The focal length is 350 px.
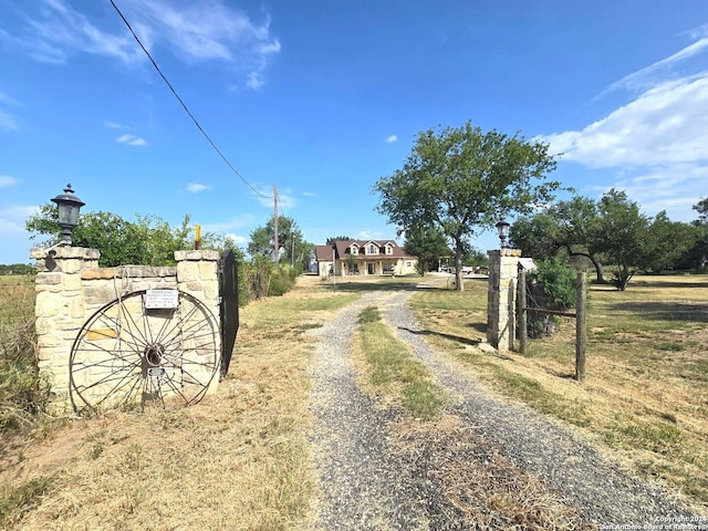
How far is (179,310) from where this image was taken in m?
4.52

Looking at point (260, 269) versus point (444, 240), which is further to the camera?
point (444, 240)

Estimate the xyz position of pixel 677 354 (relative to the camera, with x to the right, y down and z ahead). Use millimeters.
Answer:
(6265, 1724, 6684)

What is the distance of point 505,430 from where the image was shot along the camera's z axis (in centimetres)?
335

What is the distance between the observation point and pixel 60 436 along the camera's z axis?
3588 millimetres

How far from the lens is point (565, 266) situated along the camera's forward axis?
8.97m

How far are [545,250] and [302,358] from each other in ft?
105

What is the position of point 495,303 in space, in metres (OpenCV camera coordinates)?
(2.98, 0.81, 7.28)

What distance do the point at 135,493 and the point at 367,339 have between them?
18.4ft

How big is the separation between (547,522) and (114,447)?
145 inches

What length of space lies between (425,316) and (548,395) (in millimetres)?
7525

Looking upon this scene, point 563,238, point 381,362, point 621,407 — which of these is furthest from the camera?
point 563,238

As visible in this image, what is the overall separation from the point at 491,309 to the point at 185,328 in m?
5.88

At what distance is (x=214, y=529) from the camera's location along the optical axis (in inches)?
87.7

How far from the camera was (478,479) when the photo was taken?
262 centimetres

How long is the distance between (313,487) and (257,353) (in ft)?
15.2

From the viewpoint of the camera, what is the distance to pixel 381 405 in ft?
13.5

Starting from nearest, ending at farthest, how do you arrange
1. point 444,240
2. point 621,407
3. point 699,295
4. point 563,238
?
point 621,407, point 699,295, point 563,238, point 444,240

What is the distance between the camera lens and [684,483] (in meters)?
2.48

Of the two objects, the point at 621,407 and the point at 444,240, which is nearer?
the point at 621,407

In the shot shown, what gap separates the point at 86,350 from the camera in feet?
13.9

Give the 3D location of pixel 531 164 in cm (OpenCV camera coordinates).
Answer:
(1144, -652, 2223)

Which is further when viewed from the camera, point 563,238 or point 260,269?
point 563,238
